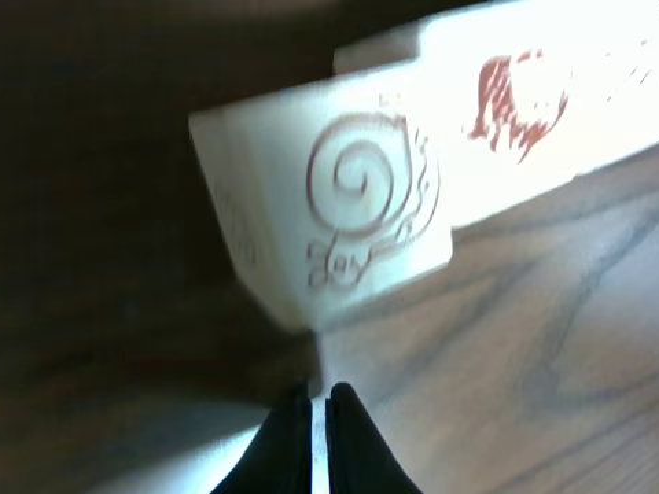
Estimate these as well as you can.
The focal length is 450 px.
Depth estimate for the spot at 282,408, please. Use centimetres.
Roughly 7.9 cm

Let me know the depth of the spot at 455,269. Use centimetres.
Roughly 11.5 cm

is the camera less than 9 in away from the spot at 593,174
Yes

